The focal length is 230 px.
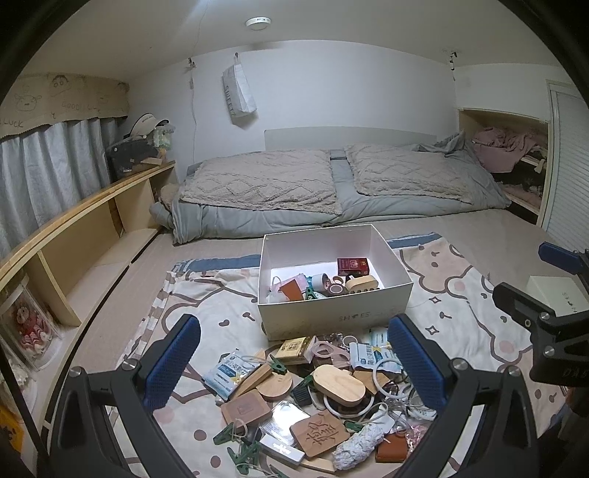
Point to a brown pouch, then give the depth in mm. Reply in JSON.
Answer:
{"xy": [292, 289], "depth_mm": 536}

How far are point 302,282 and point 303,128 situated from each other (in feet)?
3.161

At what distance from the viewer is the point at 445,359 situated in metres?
0.066

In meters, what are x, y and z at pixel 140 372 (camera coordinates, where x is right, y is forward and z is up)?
(-0.057, 0.062, -0.045)

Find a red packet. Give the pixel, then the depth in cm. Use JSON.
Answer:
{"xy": [353, 266], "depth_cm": 60.5}

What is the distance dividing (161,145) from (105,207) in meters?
0.428

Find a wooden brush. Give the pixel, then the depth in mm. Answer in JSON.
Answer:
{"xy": [363, 284], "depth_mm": 519}

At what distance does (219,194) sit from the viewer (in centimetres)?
88.1

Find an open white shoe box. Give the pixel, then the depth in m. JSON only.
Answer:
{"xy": [333, 314], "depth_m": 0.416}

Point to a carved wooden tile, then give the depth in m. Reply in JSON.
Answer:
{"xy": [319, 433], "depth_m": 0.248}

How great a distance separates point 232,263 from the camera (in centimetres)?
70.2

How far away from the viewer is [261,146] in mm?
1180

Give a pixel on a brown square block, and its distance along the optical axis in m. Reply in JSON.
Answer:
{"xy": [245, 408], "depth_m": 0.295}

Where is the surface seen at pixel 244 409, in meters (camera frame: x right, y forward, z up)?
(-0.076, 0.293, -0.253)

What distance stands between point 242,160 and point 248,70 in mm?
561

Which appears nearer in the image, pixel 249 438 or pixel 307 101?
pixel 249 438

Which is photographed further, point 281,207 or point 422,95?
point 422,95

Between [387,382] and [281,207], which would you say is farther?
[281,207]

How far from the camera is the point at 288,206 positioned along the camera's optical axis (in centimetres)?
92.2

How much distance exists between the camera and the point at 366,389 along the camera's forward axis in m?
0.295

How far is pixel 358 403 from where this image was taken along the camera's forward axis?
27.6cm

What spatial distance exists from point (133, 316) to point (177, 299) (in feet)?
0.498

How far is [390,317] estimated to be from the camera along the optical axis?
440mm
